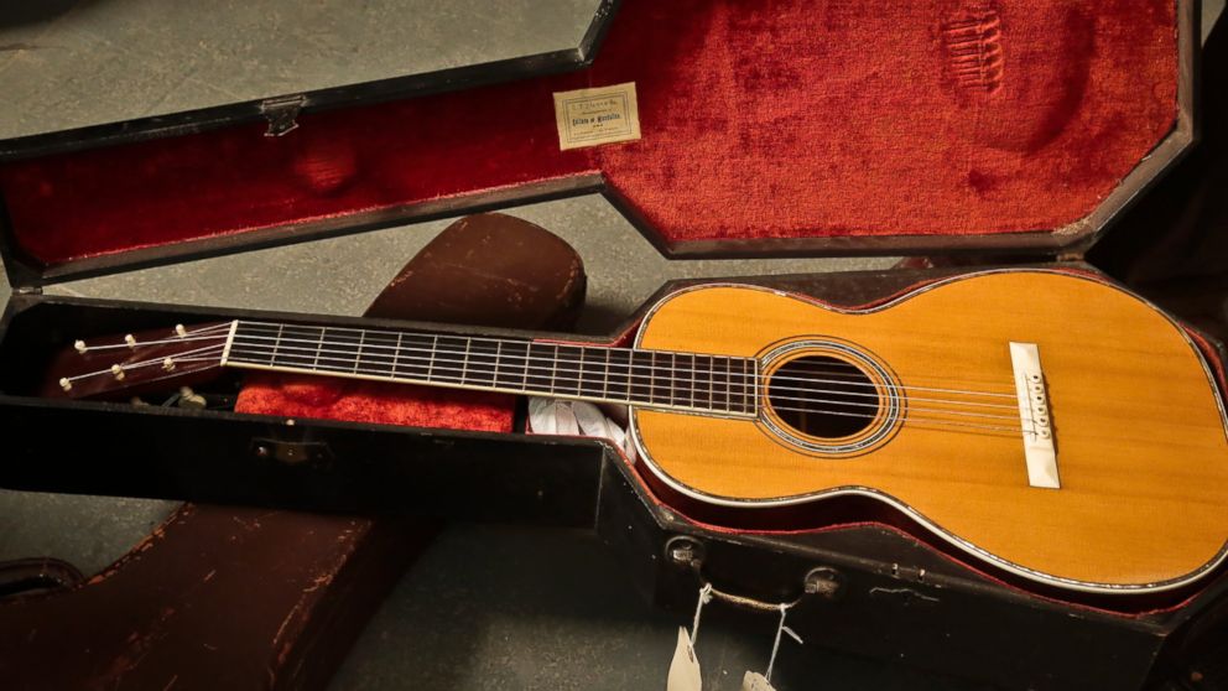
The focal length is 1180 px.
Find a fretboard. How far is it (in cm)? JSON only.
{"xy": [504, 365], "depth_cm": 93.5}
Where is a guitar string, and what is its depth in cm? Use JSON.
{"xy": [815, 411], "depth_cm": 92.0}
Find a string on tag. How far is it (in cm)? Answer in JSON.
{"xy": [776, 642], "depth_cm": 91.7}
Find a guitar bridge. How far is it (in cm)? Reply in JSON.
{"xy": [1034, 416], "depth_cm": 90.9}
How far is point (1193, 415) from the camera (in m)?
0.914
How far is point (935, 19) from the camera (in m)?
0.972
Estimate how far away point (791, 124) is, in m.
0.997
